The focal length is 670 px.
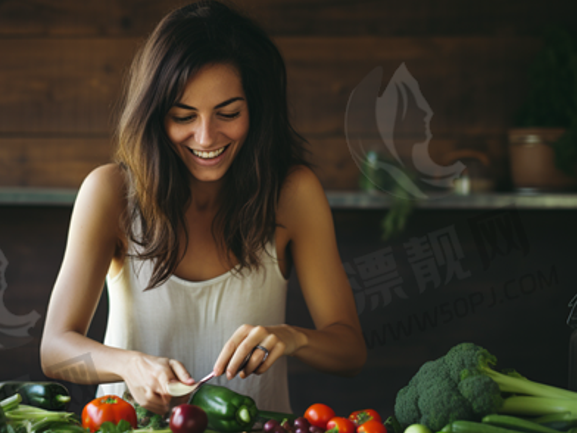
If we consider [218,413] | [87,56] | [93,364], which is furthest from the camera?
[87,56]

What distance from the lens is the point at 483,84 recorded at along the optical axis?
2.70 m

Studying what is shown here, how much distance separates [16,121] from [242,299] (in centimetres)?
142

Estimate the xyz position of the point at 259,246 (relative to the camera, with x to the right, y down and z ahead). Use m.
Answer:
(-0.07, 0.07, 1.64)

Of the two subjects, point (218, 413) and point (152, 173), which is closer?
point (218, 413)

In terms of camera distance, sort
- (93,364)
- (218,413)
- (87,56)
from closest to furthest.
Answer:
1. (218,413)
2. (93,364)
3. (87,56)

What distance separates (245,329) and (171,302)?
40 centimetres

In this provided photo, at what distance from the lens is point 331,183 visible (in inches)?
105

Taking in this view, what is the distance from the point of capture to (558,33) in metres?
2.58

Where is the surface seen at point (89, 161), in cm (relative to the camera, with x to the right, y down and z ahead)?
(-77, -21, 256)

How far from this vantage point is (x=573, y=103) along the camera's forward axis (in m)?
2.53

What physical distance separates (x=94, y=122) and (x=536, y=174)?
166 cm

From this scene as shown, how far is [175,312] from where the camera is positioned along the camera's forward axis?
160cm

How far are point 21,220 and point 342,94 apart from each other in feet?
4.41

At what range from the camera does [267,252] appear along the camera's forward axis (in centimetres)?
166

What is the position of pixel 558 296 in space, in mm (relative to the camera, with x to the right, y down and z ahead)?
(1075, 322, 2778)

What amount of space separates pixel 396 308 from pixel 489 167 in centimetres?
66

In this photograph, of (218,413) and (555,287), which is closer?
(218,413)

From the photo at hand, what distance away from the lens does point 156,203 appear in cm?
154

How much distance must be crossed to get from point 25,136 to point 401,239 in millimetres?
1520

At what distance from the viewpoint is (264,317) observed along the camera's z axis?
5.48 ft

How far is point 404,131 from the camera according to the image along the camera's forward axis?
269 cm

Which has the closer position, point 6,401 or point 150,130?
point 6,401
